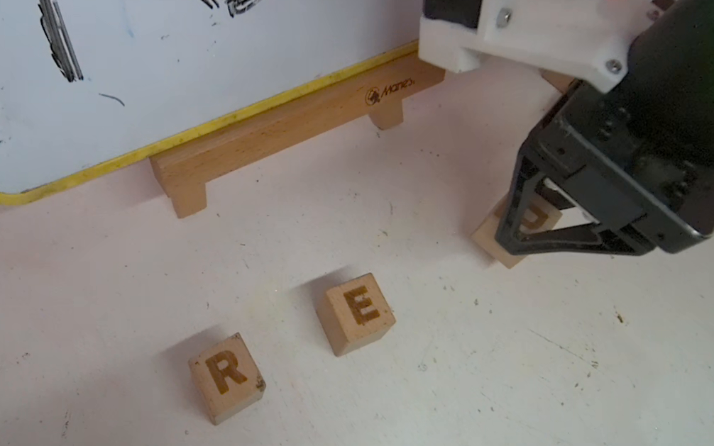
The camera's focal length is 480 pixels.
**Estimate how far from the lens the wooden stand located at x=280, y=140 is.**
0.271 metres.

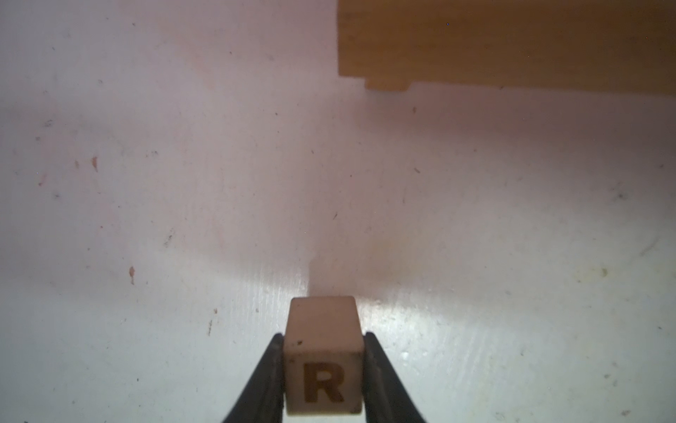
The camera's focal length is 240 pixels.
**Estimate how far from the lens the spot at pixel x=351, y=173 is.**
0.114 metres.

